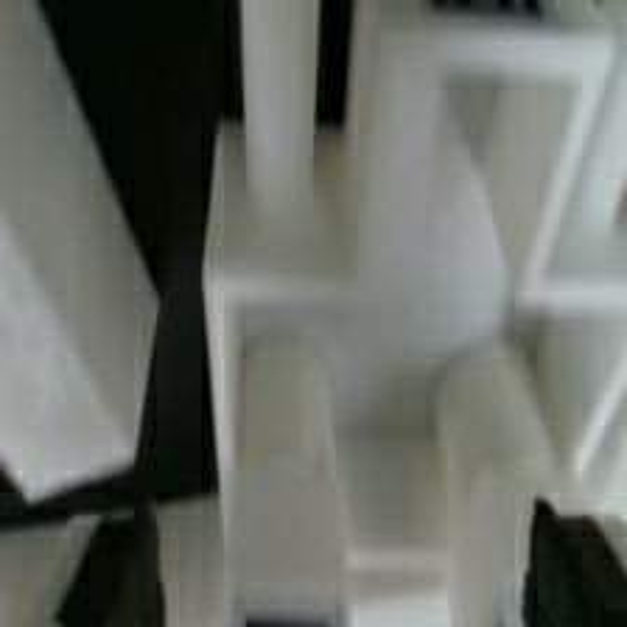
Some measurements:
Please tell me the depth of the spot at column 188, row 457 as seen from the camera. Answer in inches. About 6.5 in.
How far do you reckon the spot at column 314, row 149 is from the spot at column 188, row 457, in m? About 0.091 m.
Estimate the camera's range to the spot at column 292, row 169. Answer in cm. About 9.3 cm.
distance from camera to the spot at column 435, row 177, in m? About 0.116 m.
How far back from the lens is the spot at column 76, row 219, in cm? About 10.1 cm.
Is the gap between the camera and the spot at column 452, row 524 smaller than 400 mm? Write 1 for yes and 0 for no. 1
